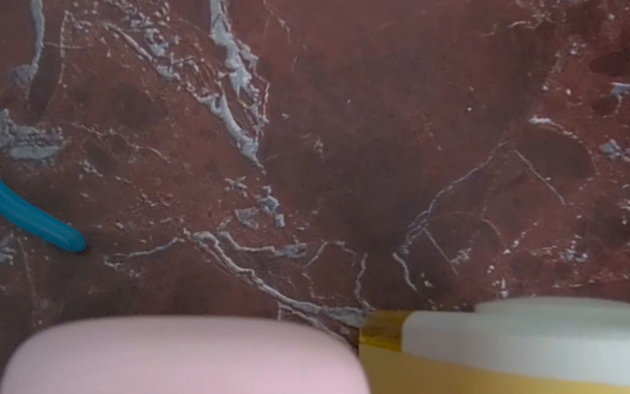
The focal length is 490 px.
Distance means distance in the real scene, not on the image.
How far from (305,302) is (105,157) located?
3.42 inches

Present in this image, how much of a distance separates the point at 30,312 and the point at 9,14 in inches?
4.07

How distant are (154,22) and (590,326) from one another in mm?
157

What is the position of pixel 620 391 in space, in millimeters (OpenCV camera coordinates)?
(53, 34, 104)

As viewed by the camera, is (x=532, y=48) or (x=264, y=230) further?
(x=532, y=48)

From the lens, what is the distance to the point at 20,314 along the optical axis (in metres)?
0.147

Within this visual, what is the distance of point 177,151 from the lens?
0.174 metres

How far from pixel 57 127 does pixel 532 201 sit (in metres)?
0.175

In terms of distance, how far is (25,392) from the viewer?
55mm

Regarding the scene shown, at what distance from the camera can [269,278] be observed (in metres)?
0.175

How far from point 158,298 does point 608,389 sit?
0.121 meters

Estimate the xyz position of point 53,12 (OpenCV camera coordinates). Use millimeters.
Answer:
(-96, -65, 172)

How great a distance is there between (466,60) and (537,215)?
0.195 ft

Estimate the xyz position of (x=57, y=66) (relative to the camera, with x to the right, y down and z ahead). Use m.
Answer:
(-0.093, -0.045, 0.168)

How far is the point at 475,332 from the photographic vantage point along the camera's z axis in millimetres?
117

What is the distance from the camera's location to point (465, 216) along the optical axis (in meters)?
0.200

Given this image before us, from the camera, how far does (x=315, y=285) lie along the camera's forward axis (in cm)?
17.9

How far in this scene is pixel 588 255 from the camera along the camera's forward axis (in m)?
0.210

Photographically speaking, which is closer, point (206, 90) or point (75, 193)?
point (75, 193)

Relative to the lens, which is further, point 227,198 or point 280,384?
point 227,198

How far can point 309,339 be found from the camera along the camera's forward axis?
72mm

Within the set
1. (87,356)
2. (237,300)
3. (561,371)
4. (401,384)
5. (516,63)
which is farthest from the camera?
(516,63)

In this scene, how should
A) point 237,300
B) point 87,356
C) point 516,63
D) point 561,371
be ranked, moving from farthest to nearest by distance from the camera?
point 516,63
point 237,300
point 561,371
point 87,356
